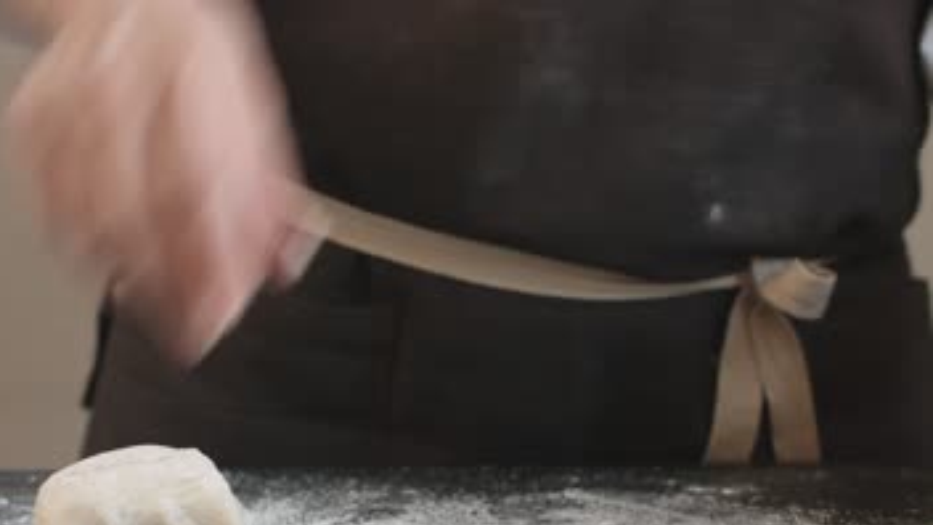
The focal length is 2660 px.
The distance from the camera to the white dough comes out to 1.173 m.
